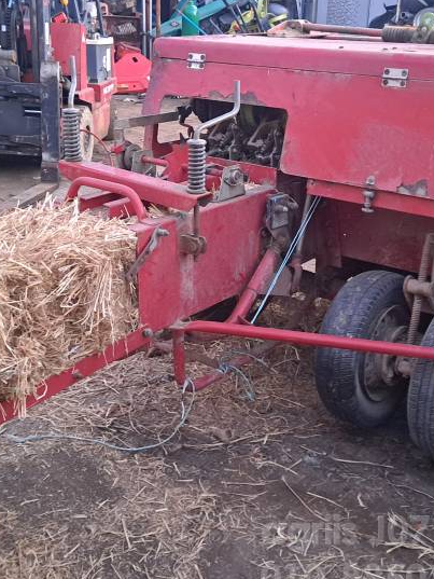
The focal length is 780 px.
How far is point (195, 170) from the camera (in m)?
2.075
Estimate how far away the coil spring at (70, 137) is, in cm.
237.0
